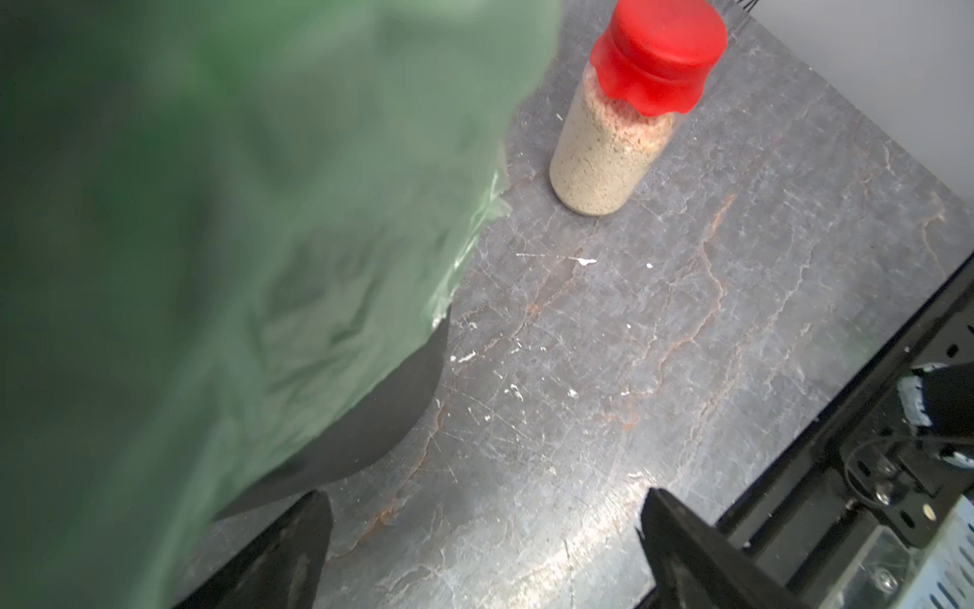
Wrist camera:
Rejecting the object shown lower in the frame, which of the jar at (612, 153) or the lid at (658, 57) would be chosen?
the lid

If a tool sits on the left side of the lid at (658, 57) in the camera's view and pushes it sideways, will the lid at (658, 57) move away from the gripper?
yes

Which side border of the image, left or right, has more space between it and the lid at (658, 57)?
left

